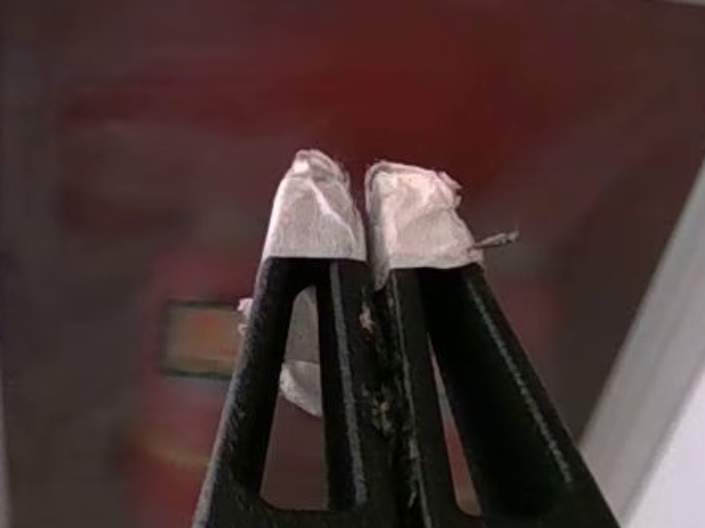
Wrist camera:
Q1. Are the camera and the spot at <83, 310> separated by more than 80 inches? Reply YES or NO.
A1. NO

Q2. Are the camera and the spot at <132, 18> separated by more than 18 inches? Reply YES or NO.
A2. YES

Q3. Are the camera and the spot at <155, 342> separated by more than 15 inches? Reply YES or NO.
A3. YES

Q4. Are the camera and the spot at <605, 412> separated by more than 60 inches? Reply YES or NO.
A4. NO

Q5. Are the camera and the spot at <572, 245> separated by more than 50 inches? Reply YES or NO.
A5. NO

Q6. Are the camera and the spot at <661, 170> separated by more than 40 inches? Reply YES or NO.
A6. NO

